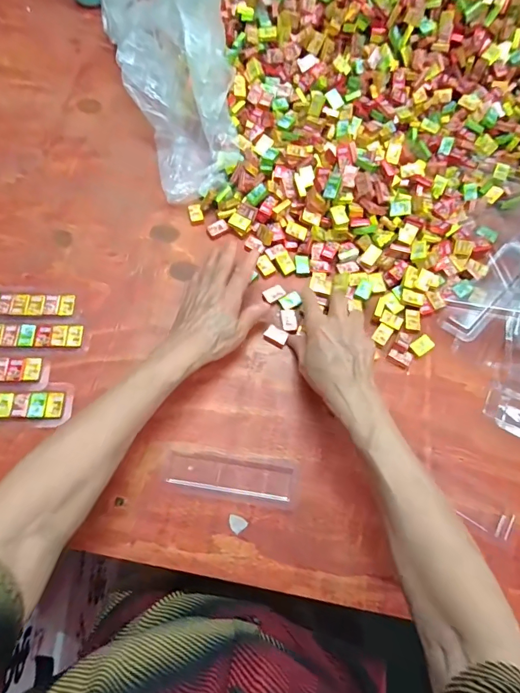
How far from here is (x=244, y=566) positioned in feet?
1.227

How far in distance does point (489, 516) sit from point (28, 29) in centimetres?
93.5

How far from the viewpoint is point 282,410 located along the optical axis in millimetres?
430

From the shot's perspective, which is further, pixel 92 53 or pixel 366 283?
pixel 92 53

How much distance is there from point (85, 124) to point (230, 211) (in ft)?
0.851

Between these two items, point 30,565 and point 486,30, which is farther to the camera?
point 486,30

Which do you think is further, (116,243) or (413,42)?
(413,42)

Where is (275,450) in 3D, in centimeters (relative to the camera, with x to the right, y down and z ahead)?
(1.6, 10.8, 41.6)

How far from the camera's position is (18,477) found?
291 millimetres

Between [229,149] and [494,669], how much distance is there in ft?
1.917

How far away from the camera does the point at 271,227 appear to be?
19.52 inches

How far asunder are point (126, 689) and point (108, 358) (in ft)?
0.951

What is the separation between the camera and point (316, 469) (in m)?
0.408

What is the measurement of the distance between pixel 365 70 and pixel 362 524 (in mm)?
588

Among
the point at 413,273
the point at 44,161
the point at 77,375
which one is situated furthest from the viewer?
the point at 44,161

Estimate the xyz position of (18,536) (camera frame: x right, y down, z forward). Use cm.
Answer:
(-16.6, 13.0, 27.4)

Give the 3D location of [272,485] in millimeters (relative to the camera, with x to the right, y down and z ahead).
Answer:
(13, 140, 404)

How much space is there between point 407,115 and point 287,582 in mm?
611

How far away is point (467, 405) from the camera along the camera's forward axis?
1.436 feet

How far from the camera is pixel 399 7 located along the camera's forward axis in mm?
552

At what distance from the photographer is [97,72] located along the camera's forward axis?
1.963ft

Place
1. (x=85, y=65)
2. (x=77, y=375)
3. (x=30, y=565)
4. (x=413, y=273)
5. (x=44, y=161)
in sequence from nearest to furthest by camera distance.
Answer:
(x=30, y=565)
(x=77, y=375)
(x=413, y=273)
(x=44, y=161)
(x=85, y=65)

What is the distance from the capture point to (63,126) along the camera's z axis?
0.565 meters
